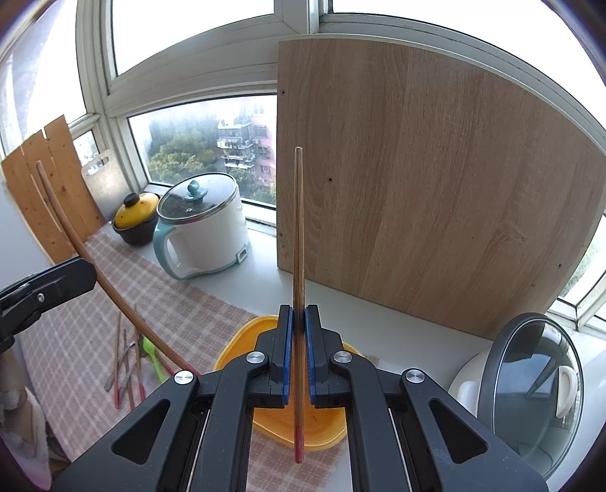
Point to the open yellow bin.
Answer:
[235,352]

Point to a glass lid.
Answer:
[213,196]

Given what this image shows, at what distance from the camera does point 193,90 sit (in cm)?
34.0

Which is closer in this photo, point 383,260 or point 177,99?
point 383,260

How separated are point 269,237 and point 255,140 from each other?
0.224m

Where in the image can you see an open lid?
(526, 397)

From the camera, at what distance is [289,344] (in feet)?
0.289

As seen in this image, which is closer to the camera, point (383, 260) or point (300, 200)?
point (300, 200)

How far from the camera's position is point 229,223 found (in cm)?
41.4

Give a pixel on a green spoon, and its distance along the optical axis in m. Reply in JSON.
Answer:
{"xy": [151, 356], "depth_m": 0.318}

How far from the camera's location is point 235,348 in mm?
225

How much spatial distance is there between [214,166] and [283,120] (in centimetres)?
33.9

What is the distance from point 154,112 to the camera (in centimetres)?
49.2

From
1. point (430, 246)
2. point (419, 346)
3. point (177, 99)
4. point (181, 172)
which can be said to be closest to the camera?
point (430, 246)

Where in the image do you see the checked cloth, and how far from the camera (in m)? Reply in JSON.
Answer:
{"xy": [189, 303], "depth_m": 0.411}

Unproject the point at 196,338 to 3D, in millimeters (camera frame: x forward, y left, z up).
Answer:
(361, 180, -152)

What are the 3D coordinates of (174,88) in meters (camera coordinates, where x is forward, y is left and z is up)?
(0.349, 0.262, 0.344)

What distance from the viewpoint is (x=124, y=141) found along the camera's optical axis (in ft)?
1.873

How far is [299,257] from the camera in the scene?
137mm

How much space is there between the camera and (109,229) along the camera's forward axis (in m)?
0.594

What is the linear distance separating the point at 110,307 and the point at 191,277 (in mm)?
227

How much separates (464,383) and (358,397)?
246 mm

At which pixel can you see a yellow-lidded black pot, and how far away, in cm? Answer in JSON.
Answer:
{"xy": [136, 220], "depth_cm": 48.0}
